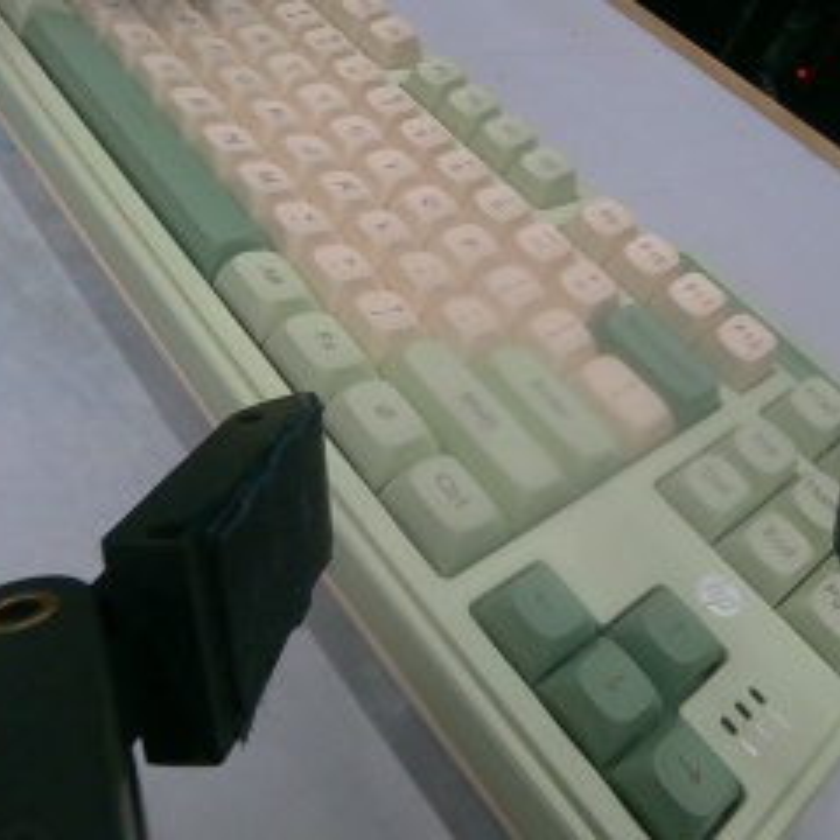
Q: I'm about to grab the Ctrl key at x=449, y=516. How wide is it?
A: Around 2.2 cm, I'd say.
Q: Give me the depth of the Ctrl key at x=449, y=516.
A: Depth: 15.0 cm.
